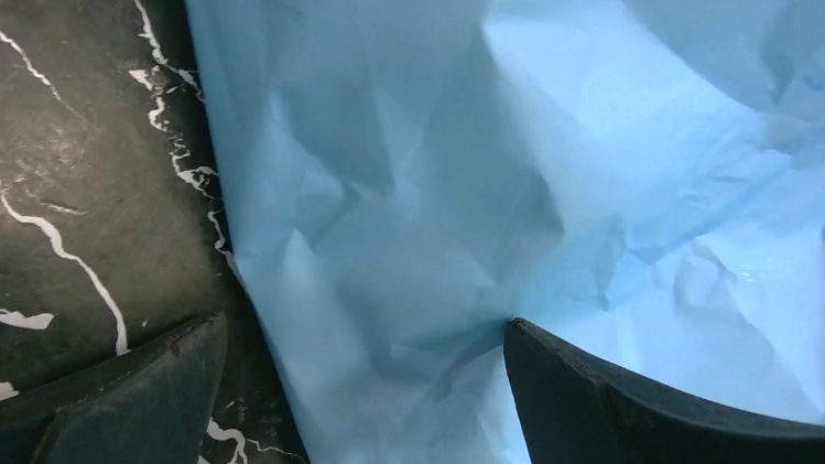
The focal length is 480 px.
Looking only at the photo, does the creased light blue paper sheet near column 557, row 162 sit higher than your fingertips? yes
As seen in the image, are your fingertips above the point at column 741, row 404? yes
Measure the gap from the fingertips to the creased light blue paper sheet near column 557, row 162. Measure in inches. about 2.9 inches
